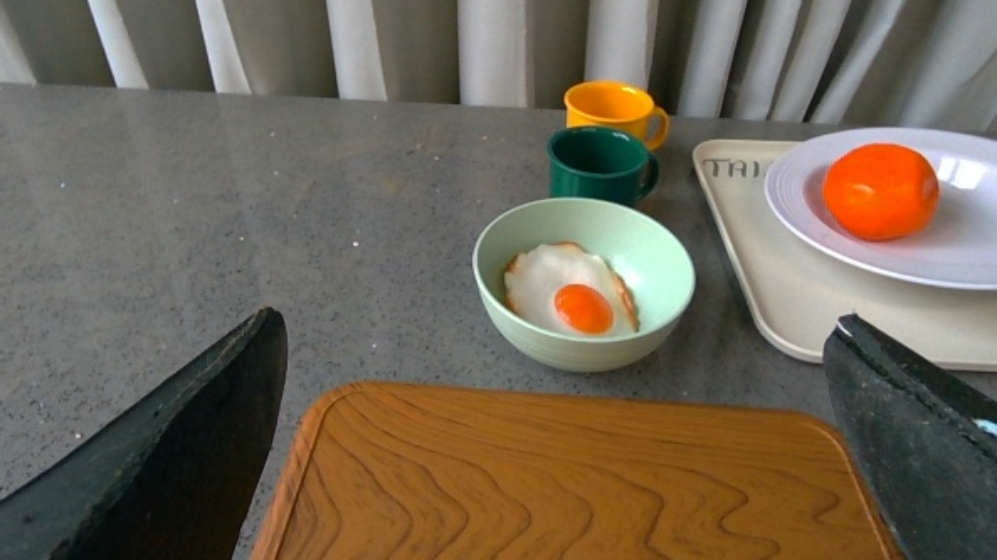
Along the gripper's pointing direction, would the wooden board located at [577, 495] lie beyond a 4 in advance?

Yes.

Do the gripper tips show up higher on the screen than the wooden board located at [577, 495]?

Yes.

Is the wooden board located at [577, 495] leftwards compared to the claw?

No.

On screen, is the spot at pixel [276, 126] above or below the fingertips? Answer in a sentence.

In the picture, the spot at pixel [276, 126] is above the fingertips.

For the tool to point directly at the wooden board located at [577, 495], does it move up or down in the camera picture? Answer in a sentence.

Move the hand down.

